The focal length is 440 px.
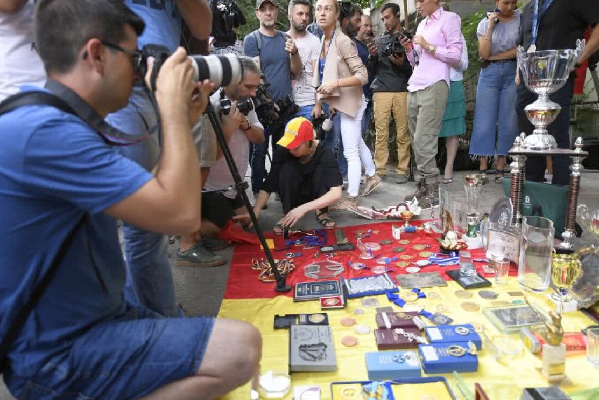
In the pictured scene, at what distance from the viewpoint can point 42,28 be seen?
42.4 inches

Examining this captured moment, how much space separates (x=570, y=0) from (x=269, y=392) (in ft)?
9.58

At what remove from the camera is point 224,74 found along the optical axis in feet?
4.50

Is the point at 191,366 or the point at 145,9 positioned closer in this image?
the point at 191,366

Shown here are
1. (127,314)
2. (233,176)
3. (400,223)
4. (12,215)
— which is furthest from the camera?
(400,223)

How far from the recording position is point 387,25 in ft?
15.9

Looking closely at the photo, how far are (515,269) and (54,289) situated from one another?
2.22 m

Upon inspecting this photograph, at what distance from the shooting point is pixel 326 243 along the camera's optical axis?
9.89 ft

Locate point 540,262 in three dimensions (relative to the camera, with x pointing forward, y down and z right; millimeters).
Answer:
(2092, 300, 1152)

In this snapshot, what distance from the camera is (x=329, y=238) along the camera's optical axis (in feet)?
10.3

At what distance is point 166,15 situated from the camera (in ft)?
5.48

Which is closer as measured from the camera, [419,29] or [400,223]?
[400,223]

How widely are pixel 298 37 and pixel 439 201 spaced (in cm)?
212

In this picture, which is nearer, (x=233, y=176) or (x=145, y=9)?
(x=145, y=9)

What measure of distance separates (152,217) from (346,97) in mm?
2930

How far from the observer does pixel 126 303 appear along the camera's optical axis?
1.42m

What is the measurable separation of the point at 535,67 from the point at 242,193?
68.5 inches

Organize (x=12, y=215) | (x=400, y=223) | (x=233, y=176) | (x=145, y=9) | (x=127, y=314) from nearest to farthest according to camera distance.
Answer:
(x=12, y=215), (x=127, y=314), (x=145, y=9), (x=233, y=176), (x=400, y=223)

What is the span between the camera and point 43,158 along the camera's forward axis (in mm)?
999

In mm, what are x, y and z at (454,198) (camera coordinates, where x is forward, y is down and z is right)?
(3804, -16, 1349)

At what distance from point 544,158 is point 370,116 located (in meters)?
2.75

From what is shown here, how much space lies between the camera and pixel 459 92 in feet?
15.2

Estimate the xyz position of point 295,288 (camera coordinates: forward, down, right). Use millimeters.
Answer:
(2294, 465, -22)
